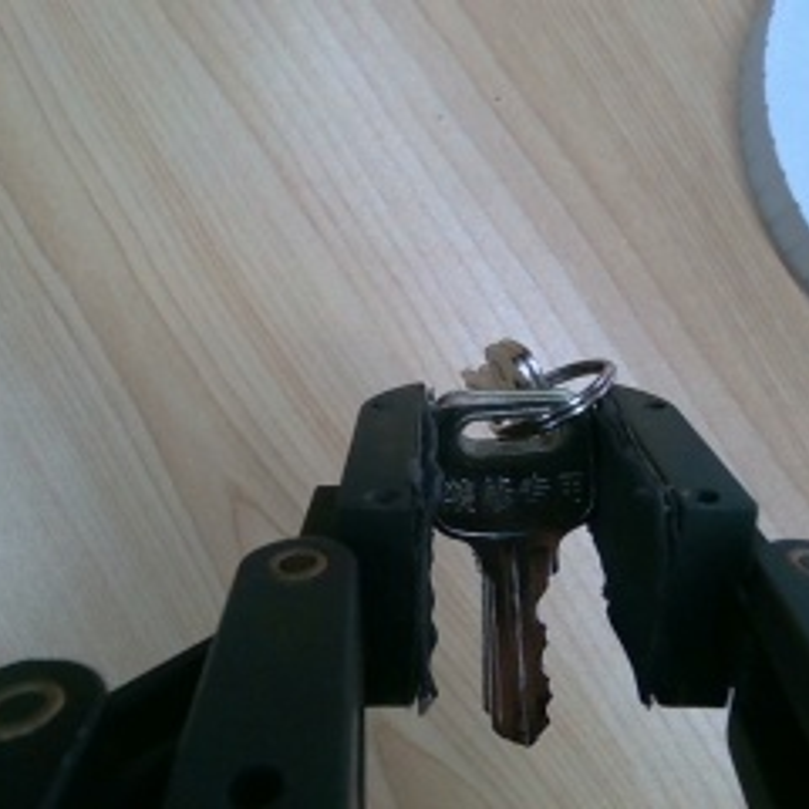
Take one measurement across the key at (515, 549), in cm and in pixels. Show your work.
Physical size ≈ 4.8 cm
Edges: (515, 392), (515, 739)
Size in pixels = 739 - 392 = 347 px
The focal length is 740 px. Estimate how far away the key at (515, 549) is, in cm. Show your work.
Distance from the camera = focal length × physical size / size in pixels = 740 × 4.8 / 347 = 10.2 cm
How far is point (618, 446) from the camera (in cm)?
8.9
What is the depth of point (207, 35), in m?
0.213
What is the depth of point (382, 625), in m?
0.078
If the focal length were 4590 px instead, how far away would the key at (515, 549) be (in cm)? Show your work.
Distance from the camera = focal length × physical size / size in pixels = 4590 × 4.8 / 347 = 63.5 cm
